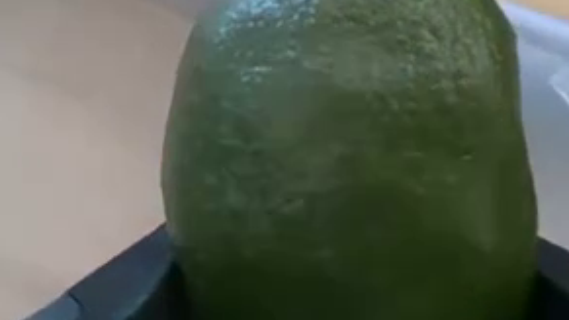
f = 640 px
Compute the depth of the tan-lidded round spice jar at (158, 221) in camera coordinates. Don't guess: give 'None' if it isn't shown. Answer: None
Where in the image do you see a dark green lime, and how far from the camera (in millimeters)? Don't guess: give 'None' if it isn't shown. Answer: (352, 168), 73 mm
